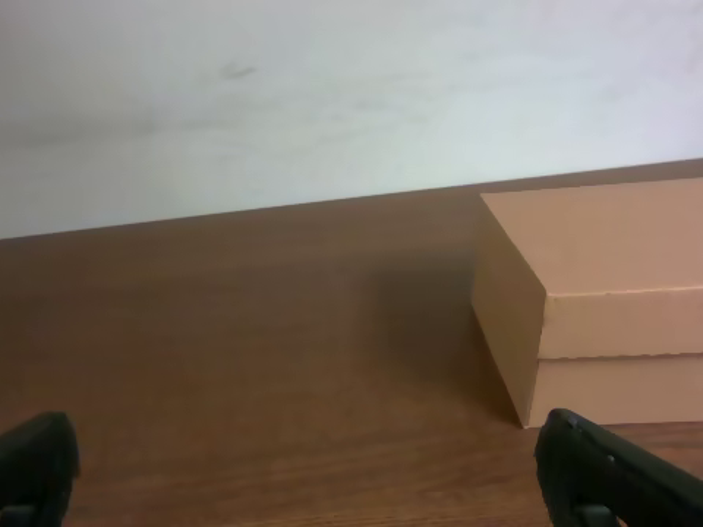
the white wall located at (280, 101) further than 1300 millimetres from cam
no
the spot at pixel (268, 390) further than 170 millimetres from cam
yes
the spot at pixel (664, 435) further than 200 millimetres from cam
yes
